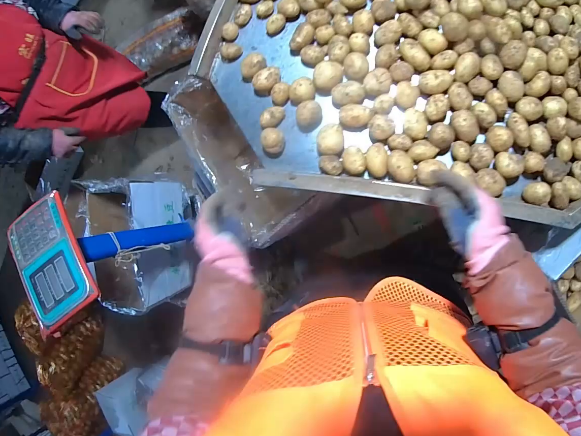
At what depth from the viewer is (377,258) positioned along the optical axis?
48.82 inches

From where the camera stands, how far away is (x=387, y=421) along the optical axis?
164 millimetres

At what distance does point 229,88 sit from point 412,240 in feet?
3.121

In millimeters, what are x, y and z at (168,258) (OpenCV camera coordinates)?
(-429, 135, 1027)

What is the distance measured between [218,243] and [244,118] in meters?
0.270

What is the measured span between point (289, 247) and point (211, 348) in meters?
0.919

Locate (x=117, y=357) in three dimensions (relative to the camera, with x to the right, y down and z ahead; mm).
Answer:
(-1256, 935, 1786)

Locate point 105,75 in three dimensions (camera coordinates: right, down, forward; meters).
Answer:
(-0.646, -0.482, 0.845)

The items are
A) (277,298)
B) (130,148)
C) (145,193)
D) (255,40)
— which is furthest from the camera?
(130,148)

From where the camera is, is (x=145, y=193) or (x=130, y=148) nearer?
(x=145, y=193)

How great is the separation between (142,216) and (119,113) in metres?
0.404

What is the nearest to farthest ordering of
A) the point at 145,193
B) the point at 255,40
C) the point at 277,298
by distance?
the point at 255,40, the point at 145,193, the point at 277,298

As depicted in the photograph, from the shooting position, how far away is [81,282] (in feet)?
1.565

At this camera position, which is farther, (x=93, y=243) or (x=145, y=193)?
(x=145, y=193)

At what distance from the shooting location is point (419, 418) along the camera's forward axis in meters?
0.159

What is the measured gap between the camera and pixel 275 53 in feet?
1.805

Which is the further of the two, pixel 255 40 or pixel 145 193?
pixel 145 193

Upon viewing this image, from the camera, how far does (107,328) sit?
1685mm

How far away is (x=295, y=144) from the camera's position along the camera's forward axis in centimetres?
55.1

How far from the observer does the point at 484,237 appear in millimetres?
316

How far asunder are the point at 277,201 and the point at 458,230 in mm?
594

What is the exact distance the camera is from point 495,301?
300 mm

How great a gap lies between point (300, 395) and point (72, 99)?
1051 mm
